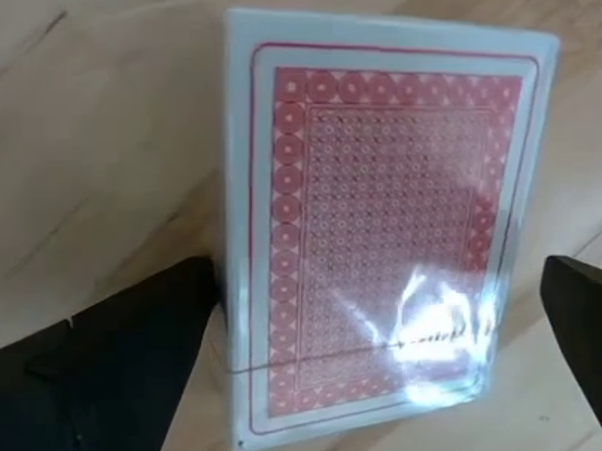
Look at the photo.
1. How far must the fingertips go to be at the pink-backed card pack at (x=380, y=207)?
20mm
